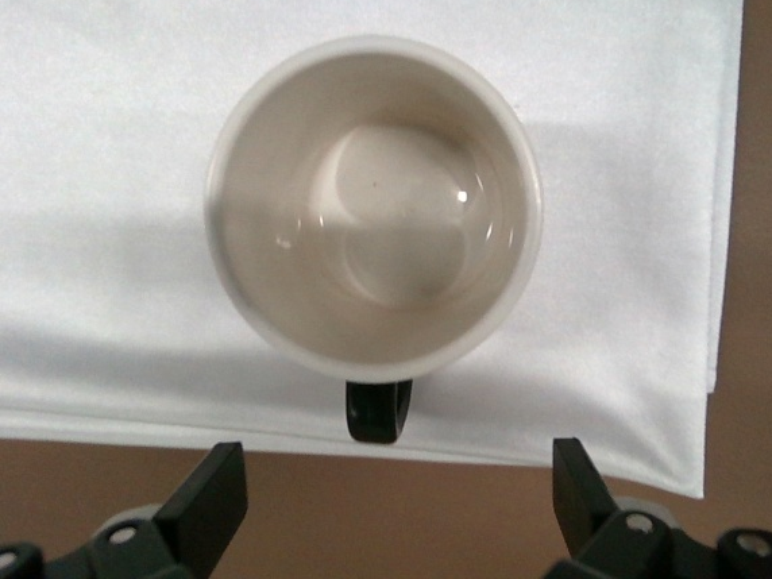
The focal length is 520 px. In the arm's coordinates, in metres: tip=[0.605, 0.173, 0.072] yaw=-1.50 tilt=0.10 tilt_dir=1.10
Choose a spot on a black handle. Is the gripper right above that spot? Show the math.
Black handle: pixel (375, 409)
Spot straight below the gripper: (413, 408)
Offset right in the picture ≈ -0.011 m
Offset up in the picture ≈ 0.007 m
Picture right, in the arm's axes = (cos(yaw), sin(yaw)) = (cos(-1.50), sin(-1.50)) = (0.071, -0.997)
Picture up, in the arm's axes = (-sin(yaw), cos(yaw)) = (0.997, 0.071)
Move = offset right · picture right + offset up · picture up = -0.011 · (0.071, -0.997) + 0.007 · (0.997, 0.071) = (0.006, 0.011) m
New position = tip + move = (0.605, 0.173) + (0.006, 0.011) = (0.611, 0.184) m
Distance to move = √(0.006² + 0.011²) = 0.013 m
Lined up (within 0.02 m)? 0.013 < 0.02, so yes
